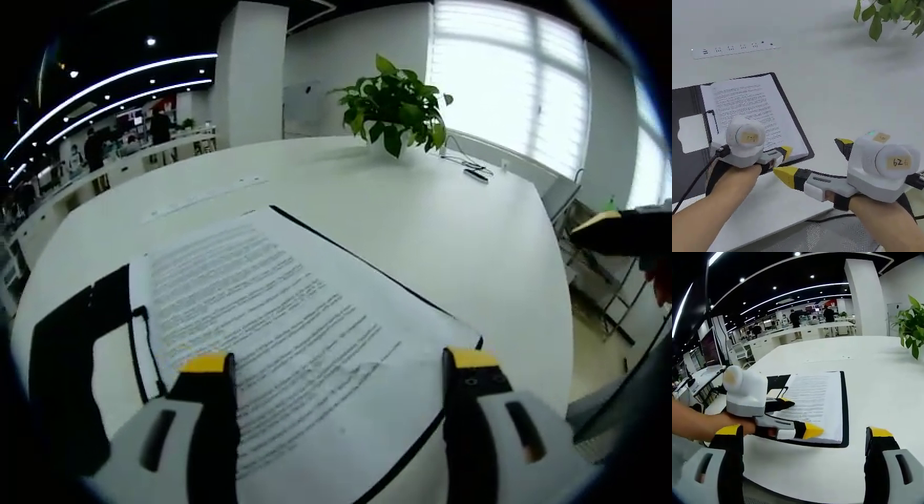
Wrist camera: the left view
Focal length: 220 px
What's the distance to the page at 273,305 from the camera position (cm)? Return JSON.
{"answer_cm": 15.7}
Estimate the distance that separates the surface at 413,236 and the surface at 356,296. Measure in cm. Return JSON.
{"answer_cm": 14.5}
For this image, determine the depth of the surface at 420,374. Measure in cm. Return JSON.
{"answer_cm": 11.5}
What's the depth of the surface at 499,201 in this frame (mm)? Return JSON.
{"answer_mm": 472}
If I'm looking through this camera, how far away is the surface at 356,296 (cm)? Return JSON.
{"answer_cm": 17.0}
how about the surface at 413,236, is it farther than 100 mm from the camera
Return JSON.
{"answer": true}
